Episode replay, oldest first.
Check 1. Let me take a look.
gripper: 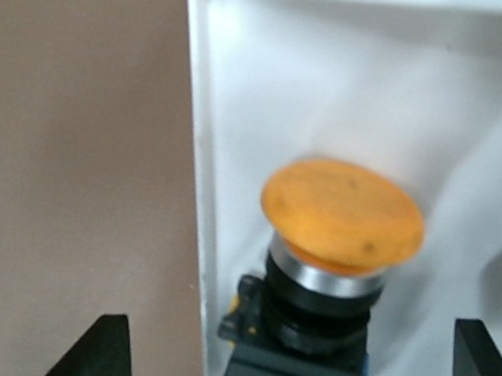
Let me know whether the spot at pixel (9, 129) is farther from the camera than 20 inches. no
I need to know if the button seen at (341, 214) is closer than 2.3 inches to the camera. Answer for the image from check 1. no
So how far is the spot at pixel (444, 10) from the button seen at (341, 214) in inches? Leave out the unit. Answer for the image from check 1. 2.0
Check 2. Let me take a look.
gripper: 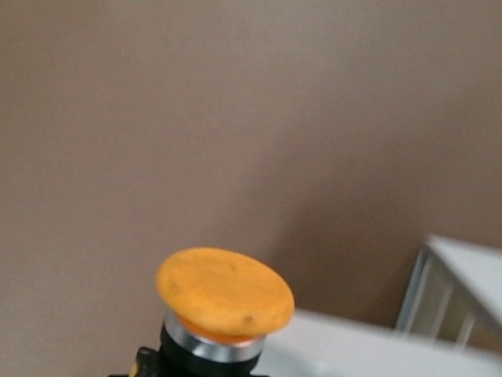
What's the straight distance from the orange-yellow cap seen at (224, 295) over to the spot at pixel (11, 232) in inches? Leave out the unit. 17.6
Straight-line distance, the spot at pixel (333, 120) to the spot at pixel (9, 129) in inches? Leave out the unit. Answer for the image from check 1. 13.1
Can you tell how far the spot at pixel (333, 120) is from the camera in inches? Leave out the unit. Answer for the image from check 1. 5.4
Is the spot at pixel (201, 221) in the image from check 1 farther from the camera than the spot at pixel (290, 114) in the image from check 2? no
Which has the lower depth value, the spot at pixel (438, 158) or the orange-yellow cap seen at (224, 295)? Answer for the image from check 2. orange-yellow cap seen at (224, 295)
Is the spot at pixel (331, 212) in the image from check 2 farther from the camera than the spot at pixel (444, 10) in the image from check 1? yes
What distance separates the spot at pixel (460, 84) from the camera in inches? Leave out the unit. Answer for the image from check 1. 4.9
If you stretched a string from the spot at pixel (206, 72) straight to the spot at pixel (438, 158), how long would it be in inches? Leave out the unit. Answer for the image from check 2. 8.9
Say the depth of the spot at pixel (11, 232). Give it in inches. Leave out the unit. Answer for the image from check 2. 19.8
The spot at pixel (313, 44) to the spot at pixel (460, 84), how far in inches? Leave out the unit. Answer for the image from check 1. 1.5
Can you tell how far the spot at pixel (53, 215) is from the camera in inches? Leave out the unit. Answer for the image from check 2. 19.5
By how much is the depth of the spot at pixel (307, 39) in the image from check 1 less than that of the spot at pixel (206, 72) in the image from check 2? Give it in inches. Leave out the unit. 12.9
